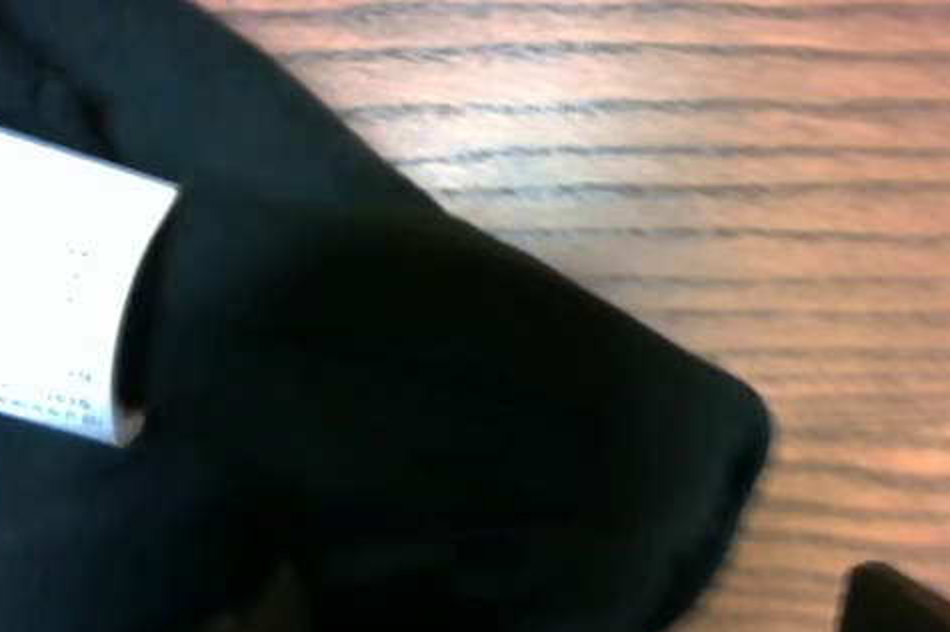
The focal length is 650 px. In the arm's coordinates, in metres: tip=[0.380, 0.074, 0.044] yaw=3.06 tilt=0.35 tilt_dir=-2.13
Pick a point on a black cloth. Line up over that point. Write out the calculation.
Black cloth: at (433, 431)
Where the gripper would land: (537, 495)
Gap right in the image ≈ -0.022 m
Gap up in the image ≈ 0.014 m
Image right, in the arm's axes = (cos(yaw), sin(yaw)) = (cos(3.06), sin(3.06)) = (-0.997, 0.082)
Image up, in the arm's axes = (-sin(yaw), cos(yaw)) = (-0.082, -0.997)
Move = gap right × image right + gap up × image up = -0.022 × (-0.997, 0.082) + 0.014 × (-0.082, -0.997) = (0.021, -0.016) m
Goal = tip + move = (0.380, 0.074) + (0.021, -0.016) = (0.401, 0.058) m
Distance to move = √(0.021² + (-0.016)²) = 0.026 m
Lined up to begin with (within 0.02 m)? 0.026 ≥ 0.02, so no
